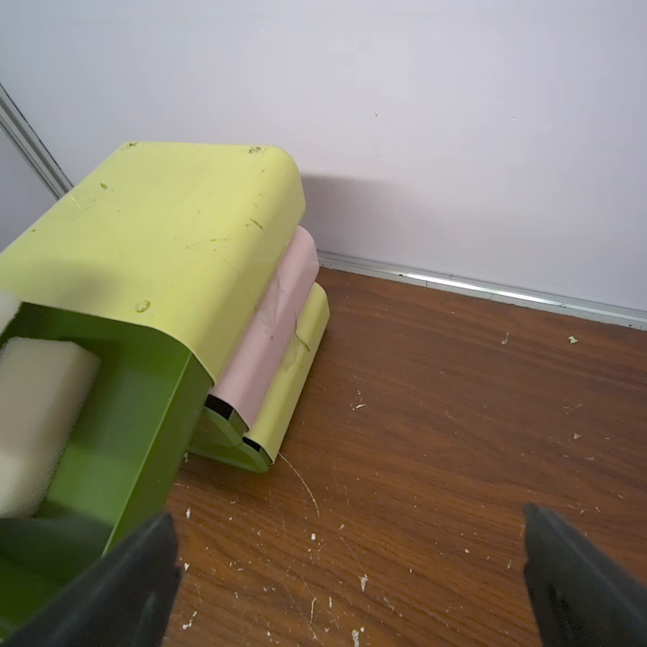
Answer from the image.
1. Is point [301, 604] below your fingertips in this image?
yes
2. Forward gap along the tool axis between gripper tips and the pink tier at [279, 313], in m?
0.252
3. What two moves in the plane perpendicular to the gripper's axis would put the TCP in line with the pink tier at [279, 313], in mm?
58 left, 59 down
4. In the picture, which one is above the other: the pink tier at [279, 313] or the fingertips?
the pink tier at [279, 313]
